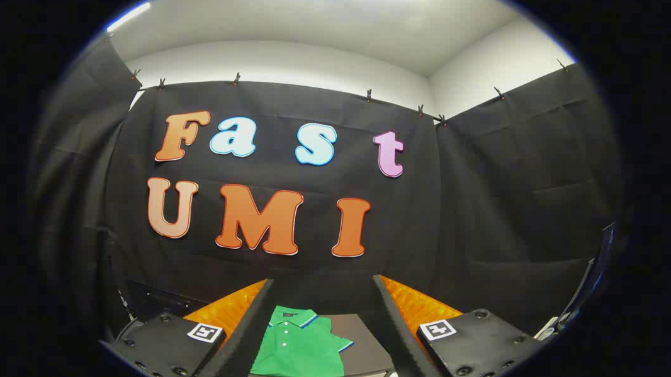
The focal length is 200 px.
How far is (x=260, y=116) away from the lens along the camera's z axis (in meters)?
1.007

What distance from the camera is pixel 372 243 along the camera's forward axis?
1007 millimetres

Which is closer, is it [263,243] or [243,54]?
[263,243]

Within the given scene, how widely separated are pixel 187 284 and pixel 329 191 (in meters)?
0.929

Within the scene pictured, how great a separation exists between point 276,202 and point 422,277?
3.205 ft

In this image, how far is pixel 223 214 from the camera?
830 mm

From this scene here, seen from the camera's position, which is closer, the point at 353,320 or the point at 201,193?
the point at 353,320

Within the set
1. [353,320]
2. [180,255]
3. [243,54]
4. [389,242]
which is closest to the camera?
[353,320]

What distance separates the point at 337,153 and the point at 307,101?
0.433 m

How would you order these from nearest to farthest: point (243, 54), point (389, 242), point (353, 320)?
1. point (353, 320)
2. point (389, 242)
3. point (243, 54)

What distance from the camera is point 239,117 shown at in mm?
972

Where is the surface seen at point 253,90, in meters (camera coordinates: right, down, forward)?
(-0.494, -0.695, 1.035)

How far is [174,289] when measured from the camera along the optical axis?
64.8 centimetres

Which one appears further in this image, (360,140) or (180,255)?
(360,140)

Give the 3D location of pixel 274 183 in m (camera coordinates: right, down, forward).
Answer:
(-0.289, -0.028, 0.938)

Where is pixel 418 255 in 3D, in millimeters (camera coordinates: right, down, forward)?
(494, 448, 1058)

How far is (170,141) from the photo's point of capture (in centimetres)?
80.3

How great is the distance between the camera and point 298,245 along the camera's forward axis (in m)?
0.905

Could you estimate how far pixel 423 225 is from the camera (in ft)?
3.662

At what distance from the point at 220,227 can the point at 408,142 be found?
4.034ft

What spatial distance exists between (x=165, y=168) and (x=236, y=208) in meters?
0.489

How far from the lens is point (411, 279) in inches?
39.80

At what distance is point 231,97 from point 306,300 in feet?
4.470
